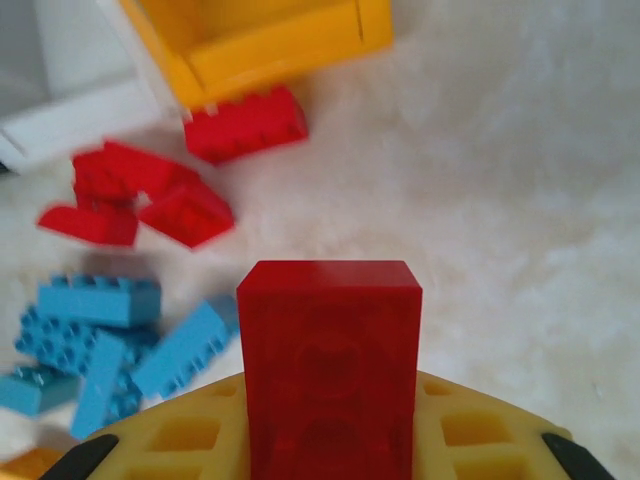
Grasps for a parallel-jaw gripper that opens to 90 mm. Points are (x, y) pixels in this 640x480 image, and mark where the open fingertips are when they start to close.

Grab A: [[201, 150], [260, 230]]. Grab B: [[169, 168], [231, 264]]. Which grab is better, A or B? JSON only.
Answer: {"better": "B", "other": "slips"}

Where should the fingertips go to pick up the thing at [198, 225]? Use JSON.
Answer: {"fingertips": [[152, 235], [241, 194]]}

